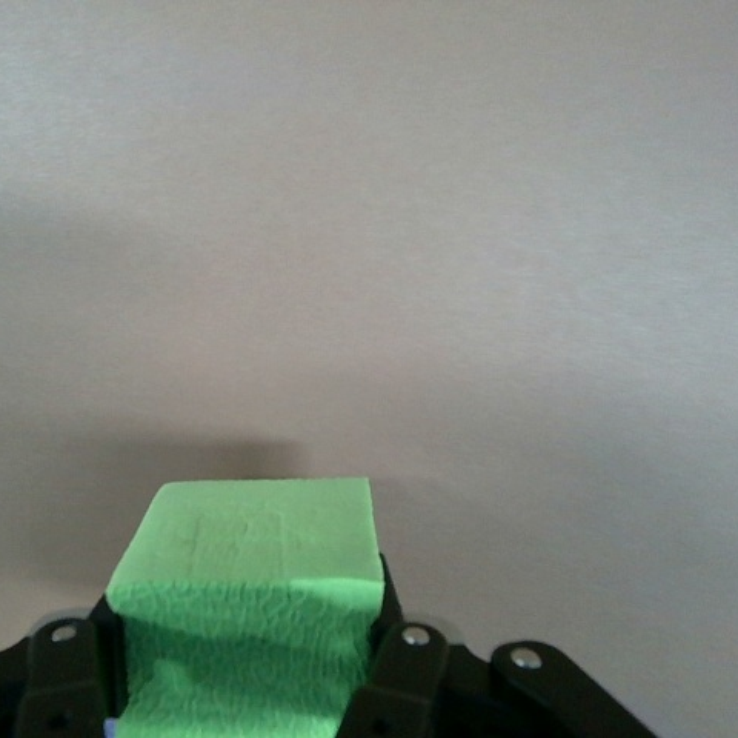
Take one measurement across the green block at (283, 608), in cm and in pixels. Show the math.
Real span ≈ 5.5 cm
Edge pixels: (119, 612), (380, 607)
Span in the image = √((380 - 119)² + (612 - 607)²) = 261 px
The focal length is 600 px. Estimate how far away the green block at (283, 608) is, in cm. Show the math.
Depth = focal length × real span / span in the image = 600 × 5.5 / 261 = 12.6 cm
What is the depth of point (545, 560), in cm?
22.6
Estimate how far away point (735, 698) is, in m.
0.24
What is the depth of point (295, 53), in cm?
19.2
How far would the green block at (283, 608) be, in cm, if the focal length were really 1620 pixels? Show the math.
Depth = focal length × real span / span in the image = 1620 × 5.5 / 261 = 34.1 cm
